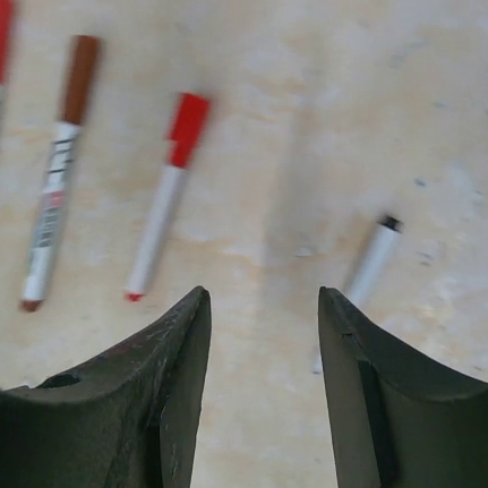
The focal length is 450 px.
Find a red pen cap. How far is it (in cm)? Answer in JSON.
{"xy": [193, 111], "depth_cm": 20.1}
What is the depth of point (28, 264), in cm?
23.4
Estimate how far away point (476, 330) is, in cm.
21.0
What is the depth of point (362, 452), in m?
0.079
